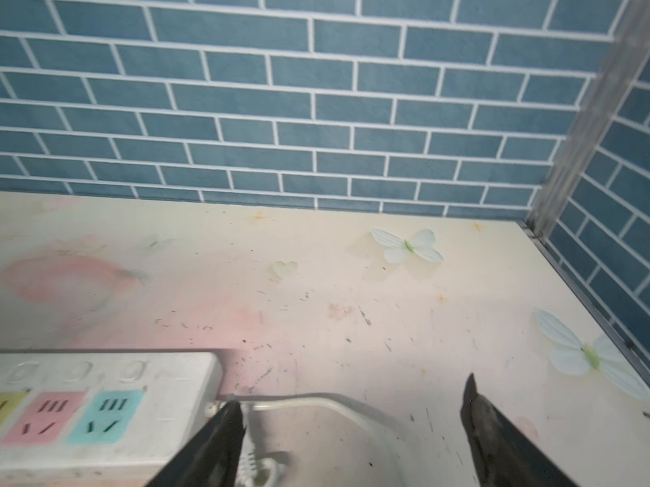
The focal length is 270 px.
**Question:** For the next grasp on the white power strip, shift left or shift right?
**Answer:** left

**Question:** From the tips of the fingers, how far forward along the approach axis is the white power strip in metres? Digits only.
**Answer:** 0.07

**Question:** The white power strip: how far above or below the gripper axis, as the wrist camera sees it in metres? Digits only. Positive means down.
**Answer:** 0.10

